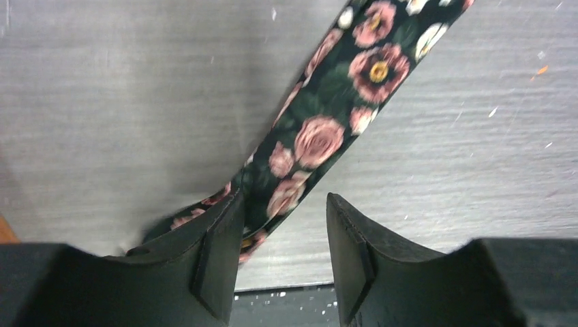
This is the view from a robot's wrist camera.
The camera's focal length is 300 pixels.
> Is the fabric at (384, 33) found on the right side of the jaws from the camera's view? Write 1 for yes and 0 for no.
1
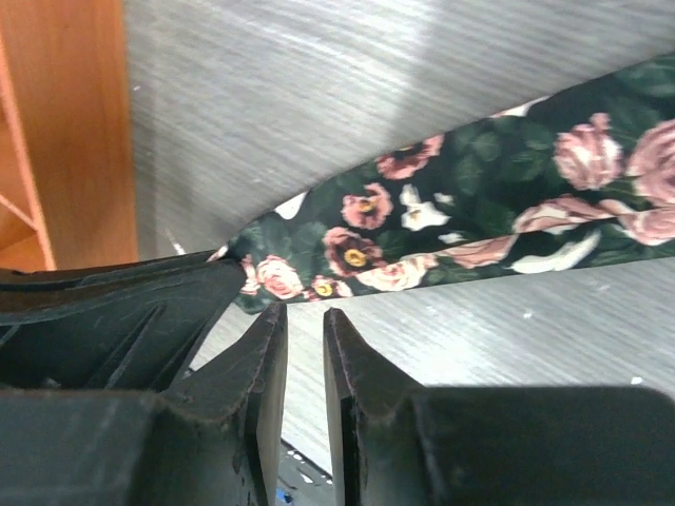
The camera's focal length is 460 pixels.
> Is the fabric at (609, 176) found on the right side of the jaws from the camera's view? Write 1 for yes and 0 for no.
1
